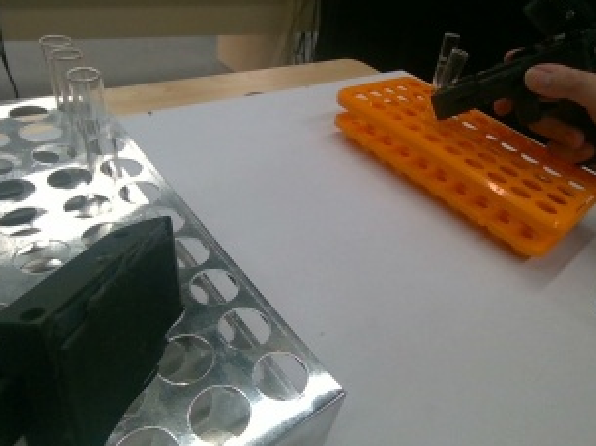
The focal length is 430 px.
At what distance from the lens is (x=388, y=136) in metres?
0.413

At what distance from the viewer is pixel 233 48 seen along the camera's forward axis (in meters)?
2.157

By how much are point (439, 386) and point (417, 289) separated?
0.241 ft

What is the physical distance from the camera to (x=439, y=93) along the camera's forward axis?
36.6 cm

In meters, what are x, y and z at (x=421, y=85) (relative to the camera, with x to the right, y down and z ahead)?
(0.139, -0.154, 0.467)

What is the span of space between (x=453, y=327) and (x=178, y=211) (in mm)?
185

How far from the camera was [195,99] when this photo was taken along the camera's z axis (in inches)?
19.91

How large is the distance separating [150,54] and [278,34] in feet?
2.566

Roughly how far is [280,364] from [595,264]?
0.323 m

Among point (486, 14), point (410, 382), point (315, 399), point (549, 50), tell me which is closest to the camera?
point (315, 399)

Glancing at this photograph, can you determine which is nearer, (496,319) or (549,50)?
(496,319)

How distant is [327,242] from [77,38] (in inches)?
57.73

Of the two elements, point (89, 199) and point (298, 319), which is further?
point (298, 319)

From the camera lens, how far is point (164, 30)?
61.95 inches

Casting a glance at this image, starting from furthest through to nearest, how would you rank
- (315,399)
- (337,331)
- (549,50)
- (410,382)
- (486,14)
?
(486,14)
(549,50)
(337,331)
(410,382)
(315,399)

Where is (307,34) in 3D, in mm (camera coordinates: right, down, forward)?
(45, -806, 1827)

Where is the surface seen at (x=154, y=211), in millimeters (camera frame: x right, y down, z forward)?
(-66, -5, 206)

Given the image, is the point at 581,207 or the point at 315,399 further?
the point at 581,207

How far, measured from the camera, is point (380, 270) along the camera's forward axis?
0.303 m

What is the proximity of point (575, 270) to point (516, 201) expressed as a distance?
86 mm

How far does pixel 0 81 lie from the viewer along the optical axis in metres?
1.431

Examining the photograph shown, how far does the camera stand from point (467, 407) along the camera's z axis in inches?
8.97

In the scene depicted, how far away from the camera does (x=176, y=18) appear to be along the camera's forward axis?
156.9cm
